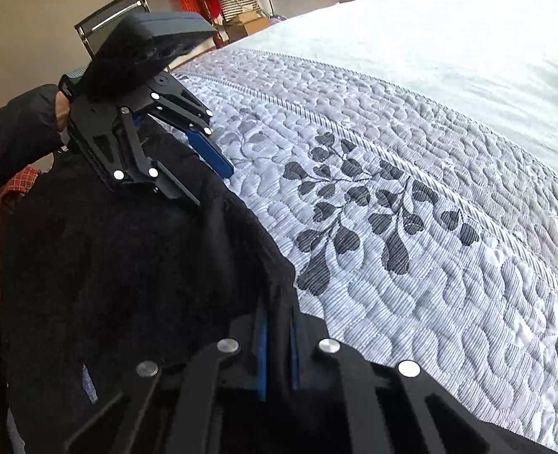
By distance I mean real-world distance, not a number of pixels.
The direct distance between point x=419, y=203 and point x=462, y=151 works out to 0.10 meters.
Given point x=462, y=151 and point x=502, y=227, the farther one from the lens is point x=462, y=151.
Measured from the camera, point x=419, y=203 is 0.18 meters away.
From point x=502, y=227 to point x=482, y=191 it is 0.04 meters.
